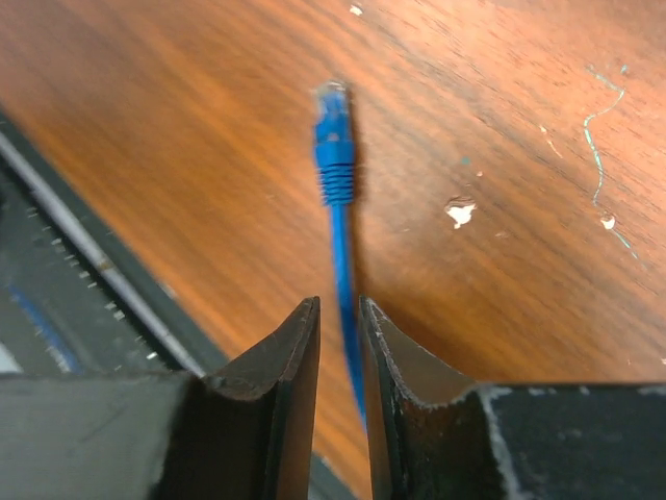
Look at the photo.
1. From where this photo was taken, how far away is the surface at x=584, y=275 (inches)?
~4.8 inches
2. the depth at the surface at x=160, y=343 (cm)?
~21.5 centimetres
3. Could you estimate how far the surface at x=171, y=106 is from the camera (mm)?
~185 millimetres
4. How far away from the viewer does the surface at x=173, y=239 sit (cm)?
~19.9 centimetres
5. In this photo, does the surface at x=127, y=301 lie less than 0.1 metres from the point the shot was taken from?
No
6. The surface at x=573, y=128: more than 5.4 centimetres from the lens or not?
Yes
